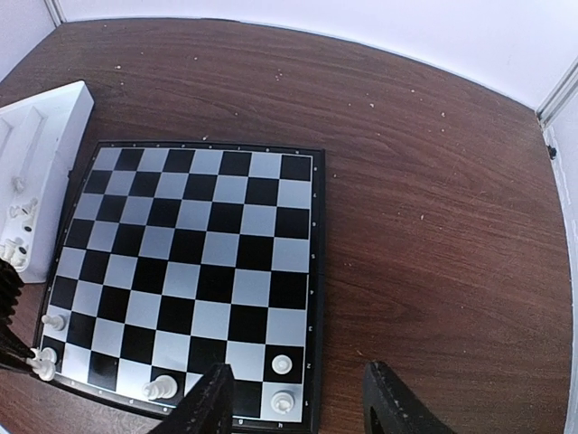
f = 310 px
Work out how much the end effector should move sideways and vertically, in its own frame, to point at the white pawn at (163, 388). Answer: Left by 0.11 m; down by 0.13 m.
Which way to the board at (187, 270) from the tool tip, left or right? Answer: Left.
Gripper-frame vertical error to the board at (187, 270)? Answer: Down by 0.06 m.
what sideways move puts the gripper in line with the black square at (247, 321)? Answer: Left by 0.04 m.
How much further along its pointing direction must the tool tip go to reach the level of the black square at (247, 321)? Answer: 0.12 m.
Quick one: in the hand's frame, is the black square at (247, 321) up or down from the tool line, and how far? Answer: Down by 0.09 m.
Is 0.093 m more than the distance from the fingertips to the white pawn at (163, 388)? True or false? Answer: False.
